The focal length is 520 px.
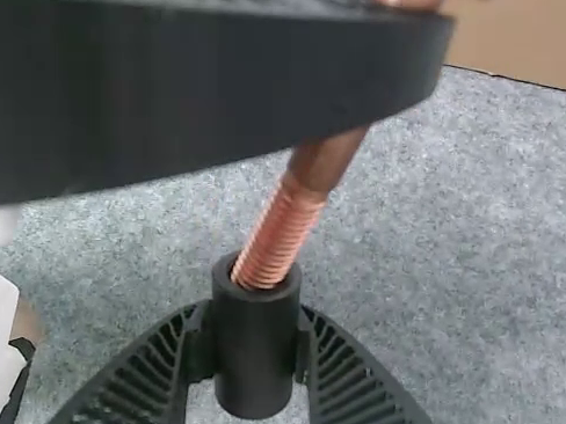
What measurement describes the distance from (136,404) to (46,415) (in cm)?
15.6

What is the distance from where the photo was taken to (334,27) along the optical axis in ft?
0.20

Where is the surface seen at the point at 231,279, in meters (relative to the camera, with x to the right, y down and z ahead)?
(-0.010, 0.014, 0.104)

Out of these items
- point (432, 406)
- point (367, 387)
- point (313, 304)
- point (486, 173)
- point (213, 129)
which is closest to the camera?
point (213, 129)

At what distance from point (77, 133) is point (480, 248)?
0.22 meters

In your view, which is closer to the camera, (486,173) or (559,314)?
(559,314)

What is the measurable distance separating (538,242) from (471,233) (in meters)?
0.03

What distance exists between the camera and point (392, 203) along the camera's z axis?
0.840ft

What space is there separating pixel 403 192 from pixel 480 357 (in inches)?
3.34

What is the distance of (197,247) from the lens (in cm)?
25.0

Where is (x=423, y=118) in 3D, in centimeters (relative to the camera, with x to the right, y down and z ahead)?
(7.5, -5.0, 28.0)

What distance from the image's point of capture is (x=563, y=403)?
0.21m

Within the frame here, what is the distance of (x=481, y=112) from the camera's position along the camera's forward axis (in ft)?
0.92

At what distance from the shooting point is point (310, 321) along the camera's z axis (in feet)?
0.38

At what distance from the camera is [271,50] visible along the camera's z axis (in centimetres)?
5.7

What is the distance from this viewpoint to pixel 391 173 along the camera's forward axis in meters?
0.27

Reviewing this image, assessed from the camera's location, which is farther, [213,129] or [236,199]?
[236,199]

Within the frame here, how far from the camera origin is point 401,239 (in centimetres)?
24.7

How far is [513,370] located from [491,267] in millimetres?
46

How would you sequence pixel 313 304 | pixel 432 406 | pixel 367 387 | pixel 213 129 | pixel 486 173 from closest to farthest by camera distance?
1. pixel 213 129
2. pixel 367 387
3. pixel 432 406
4. pixel 313 304
5. pixel 486 173

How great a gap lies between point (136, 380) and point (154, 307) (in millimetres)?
147

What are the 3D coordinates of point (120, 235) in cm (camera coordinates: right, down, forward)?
(-7.9, 1.2, 25.5)

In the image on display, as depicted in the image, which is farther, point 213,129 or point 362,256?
point 362,256
